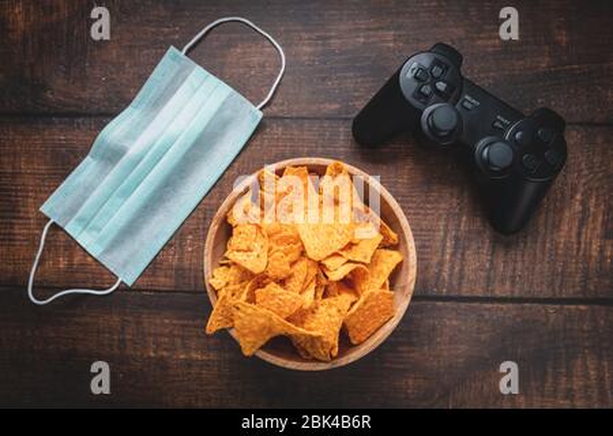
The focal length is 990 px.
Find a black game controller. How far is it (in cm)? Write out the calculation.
Position in the image: (473, 131)
Edge pixels: (388, 82), (552, 180)
Span in pixels = sqrt((552 - 388)**2 + (180 - 82)**2) = 191 px
Real span ~ 14.7 cm
Depth = focal length * real span / span in pixels = 990 * 14.7 / 191 = 76.2 cm
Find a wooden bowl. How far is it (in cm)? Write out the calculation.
Position in the image: (398, 278)
Edge pixels: (210, 226), (406, 305)
Span in pixels = sqrt((406 - 210)**2 + (305 - 226)**2) = 211 px
Real span ~ 16.0 cm
Depth = focal length * real span / span in pixels = 990 * 16.0 / 211 = 75.1 cm
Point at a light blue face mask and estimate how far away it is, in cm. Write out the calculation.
Position in the image: (153, 164)
Edge pixels: (38, 303), (262, 30)
Span in pixels = sqrt((262 - 38)**2 + (303 - 30)**2) = 353 px
Real span ~ 29.3 cm
Depth = focal length * real span / span in pixels = 990 * 29.3 / 353 = 82.2 cm
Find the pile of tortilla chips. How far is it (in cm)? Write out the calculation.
Position in the image: (304, 267)
Edge pixels: (234, 334), (367, 207)
Span in pixels = sqrt((367 - 234)**2 + (334 - 207)**2) = 184 px
Real span ~ 13.7 cm
Depth = focal length * real span / span in pixels = 990 * 13.7 / 184 = 73.7 cm
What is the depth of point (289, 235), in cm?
74.6
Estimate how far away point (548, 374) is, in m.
0.822
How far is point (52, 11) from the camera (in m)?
0.836
